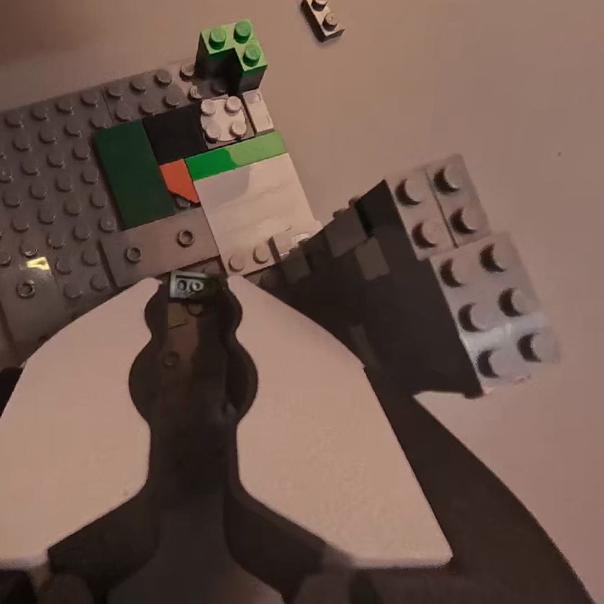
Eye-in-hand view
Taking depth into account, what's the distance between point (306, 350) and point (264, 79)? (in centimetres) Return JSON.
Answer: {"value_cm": 11}
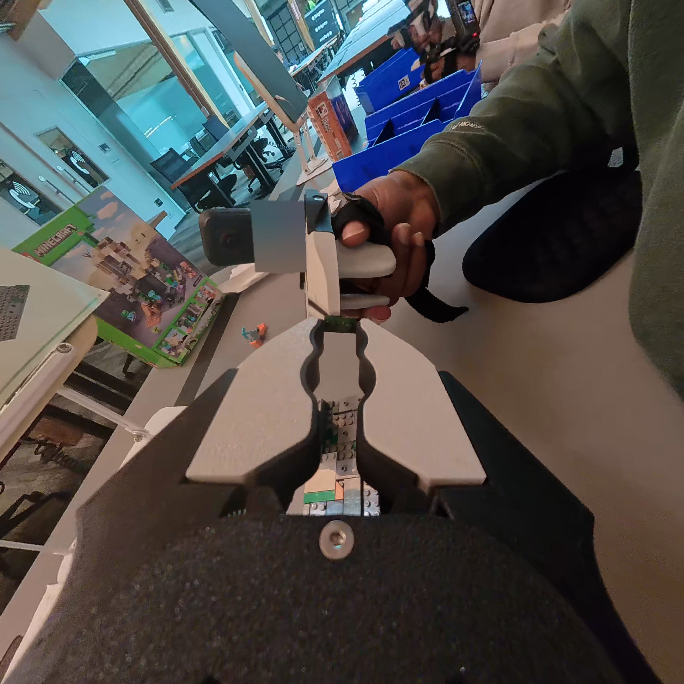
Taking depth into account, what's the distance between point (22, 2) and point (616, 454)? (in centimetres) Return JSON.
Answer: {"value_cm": 688}
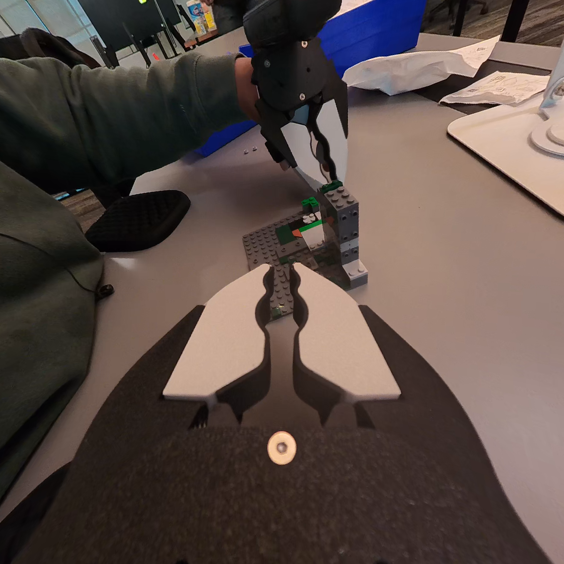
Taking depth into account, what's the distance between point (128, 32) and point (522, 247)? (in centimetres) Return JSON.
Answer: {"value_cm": 574}
